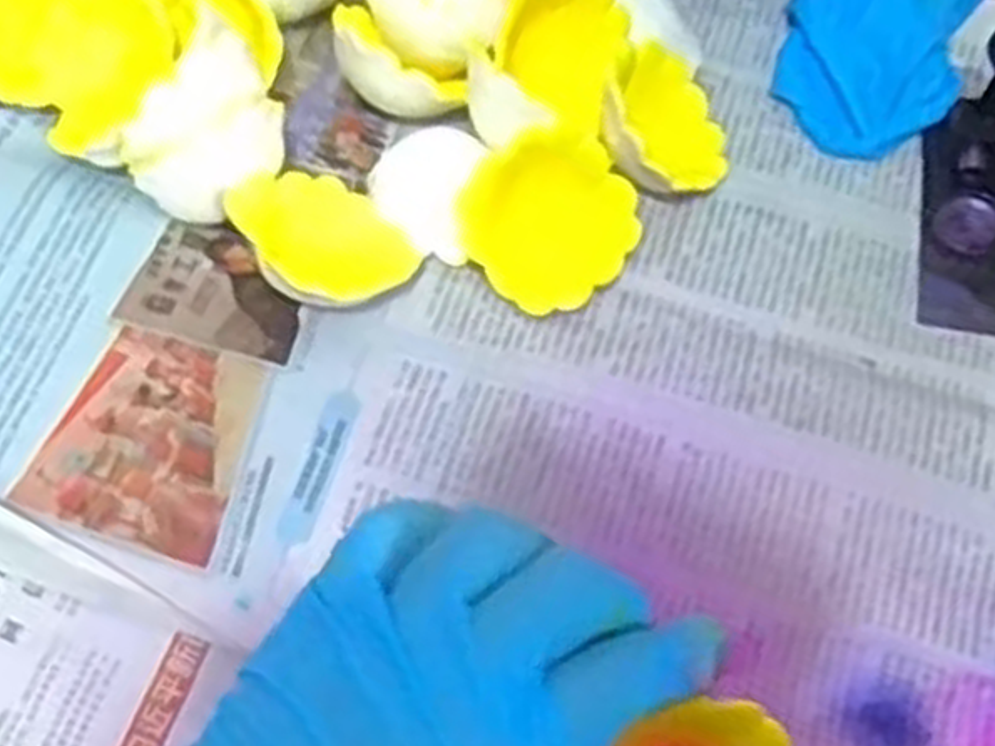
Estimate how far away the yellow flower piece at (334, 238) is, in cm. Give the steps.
Opposite edges: (224, 202), (420, 265)
Real span: about 7.0 cm
Apparent span = sqrt((420 - 224)^2 + (265 - 202)^2) = 206 px
Focal length: about 1300 px
Distance from the camera = focal length * real span / apparent span = 1300 * 7.0 / 206 = 44.2 cm
